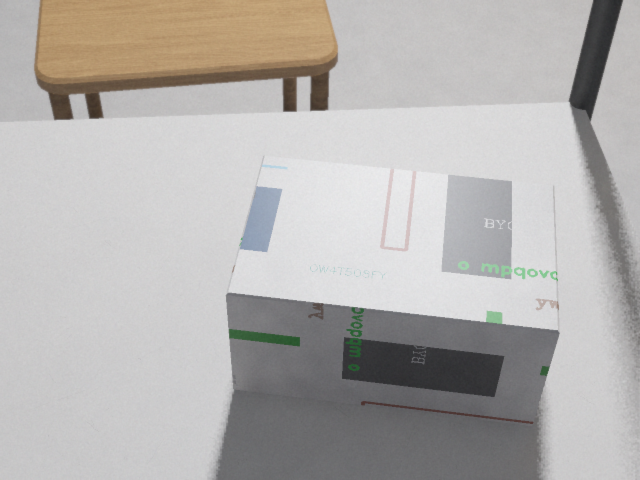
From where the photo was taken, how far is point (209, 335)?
1.390 feet

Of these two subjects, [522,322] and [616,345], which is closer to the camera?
[522,322]

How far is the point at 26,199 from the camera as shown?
0.480 m

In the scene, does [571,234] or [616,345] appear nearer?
[616,345]

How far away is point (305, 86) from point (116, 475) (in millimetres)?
1822

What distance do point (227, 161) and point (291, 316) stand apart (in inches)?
6.13

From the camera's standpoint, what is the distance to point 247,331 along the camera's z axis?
1.231 feet

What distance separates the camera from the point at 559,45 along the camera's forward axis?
226.8cm

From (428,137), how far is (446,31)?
184.9 centimetres

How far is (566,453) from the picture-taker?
38.6 centimetres

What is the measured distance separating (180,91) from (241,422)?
70.84 inches

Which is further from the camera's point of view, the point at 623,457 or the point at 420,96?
the point at 420,96

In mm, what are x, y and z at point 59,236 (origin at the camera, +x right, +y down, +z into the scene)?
(-121, -2, 463)

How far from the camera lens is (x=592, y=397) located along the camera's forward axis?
15.92 inches

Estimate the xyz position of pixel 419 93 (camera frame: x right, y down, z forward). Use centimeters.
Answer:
(21.3, -31.3, 213.8)

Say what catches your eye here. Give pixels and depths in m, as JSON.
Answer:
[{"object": "box", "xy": [396, 290], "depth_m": 0.364}]

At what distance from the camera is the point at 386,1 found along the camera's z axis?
2384 mm

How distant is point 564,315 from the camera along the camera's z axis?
434mm
